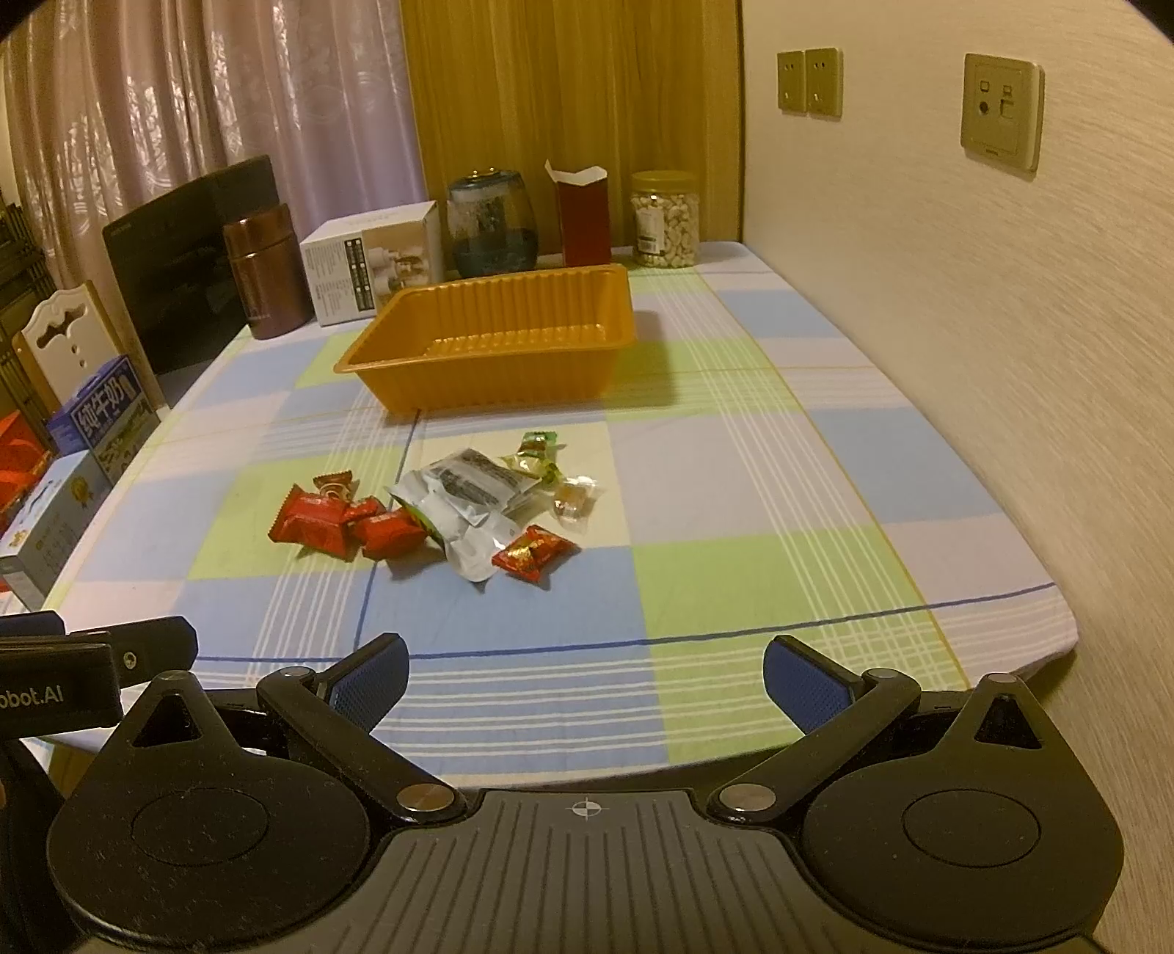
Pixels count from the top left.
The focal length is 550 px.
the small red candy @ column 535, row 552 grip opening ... 3.8 cm
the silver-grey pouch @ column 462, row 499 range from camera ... 36.1 cm
